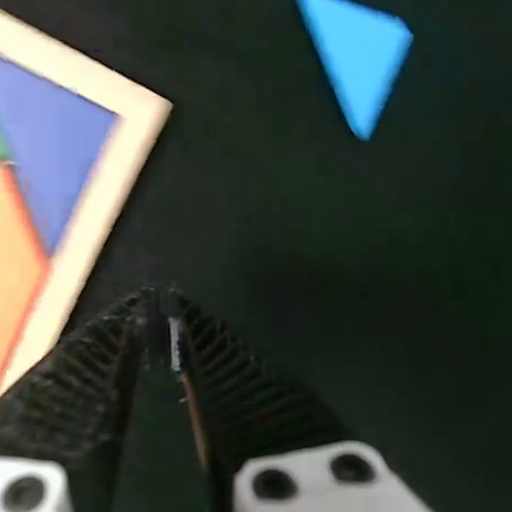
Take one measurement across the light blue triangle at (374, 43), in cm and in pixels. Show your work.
Real size ~ 2.9 cm
Edge pixels: (324, 65), (409, 29)
Size in the image = sqrt((409 - 324)**2 + (65 - 29)**2) = 92 px
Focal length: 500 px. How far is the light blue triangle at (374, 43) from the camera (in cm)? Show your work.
Distance from the camera = focal length * real size / size in the image = 500 * 2.9 / 92 = 15.8 cm
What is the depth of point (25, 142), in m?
0.15
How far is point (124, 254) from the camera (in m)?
0.17
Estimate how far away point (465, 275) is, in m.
0.18
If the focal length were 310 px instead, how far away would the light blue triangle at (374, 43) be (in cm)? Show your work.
Distance from the camera = focal length * real size / size in the image = 310 * 2.9 / 92 = 9.8 cm
